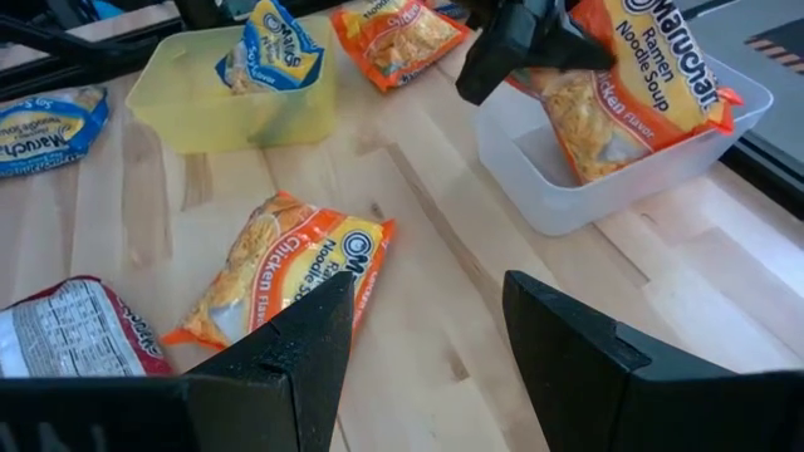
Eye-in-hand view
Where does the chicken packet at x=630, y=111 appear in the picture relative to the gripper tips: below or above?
above
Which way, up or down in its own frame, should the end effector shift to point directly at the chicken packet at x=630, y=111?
up
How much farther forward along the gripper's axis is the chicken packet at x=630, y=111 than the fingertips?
around 7.7 inches
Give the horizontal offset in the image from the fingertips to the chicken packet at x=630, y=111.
right: 5.8 inches
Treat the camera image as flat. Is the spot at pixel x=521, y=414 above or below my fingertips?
below
